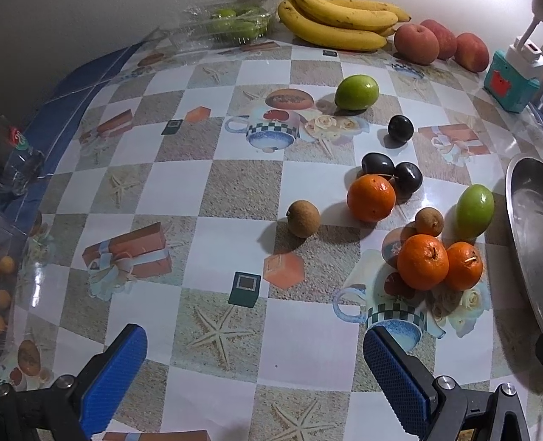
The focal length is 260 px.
[request] Is pixel [63, 408] set back farther from the camera than pixel [190, 36]? (yes/no)
[reply] no
[request] Is pixel [198, 33] set back farther from the camera than pixel [412, 176]? (yes/no)
[reply] yes
[request] Is pixel [135, 195] set back farther from the camera than pixel [131, 77]? (yes/no)
[reply] no
[request] Could you check if pixel [153, 411] is closer to the camera than 30 cm? (yes/no)
[reply] yes
[request] Quick check: how far is pixel [135, 195] from pixel [412, 176]? Round it.
[reply] They're about 26 cm apart.
[request] I want to know how far pixel [198, 33] is from pixel [63, 408]. Round it.
[reply] That's roughly 47 cm.
